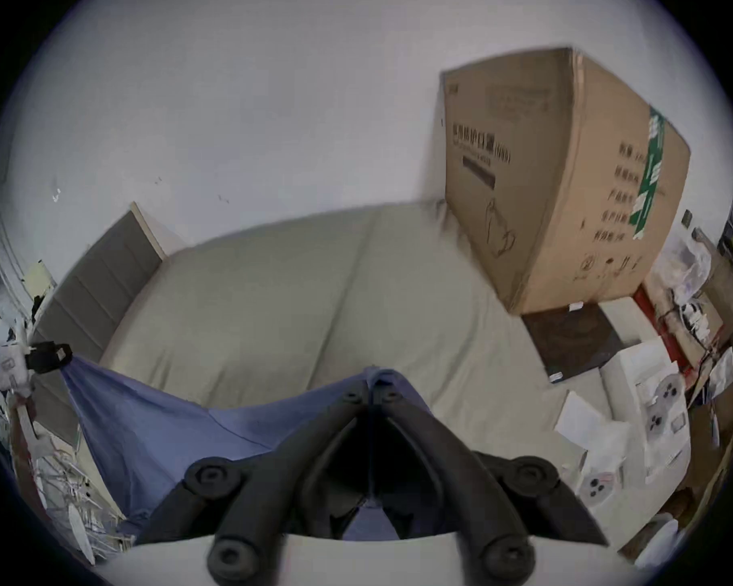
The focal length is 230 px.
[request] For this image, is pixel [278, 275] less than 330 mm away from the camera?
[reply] No
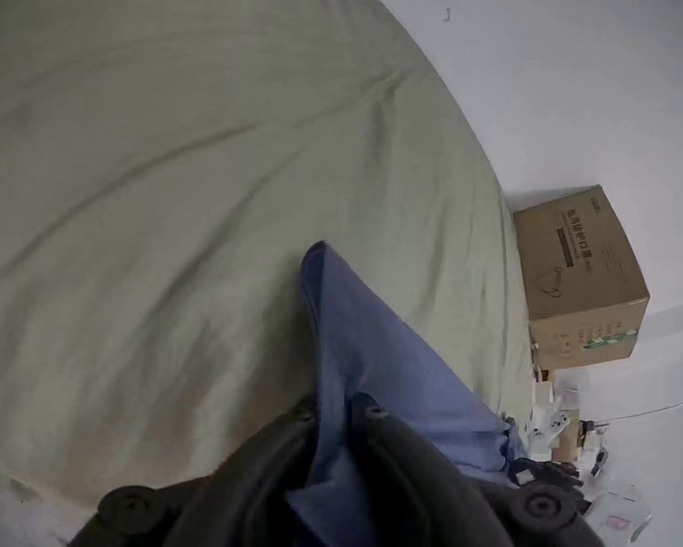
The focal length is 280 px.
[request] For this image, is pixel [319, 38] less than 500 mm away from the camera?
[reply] Yes
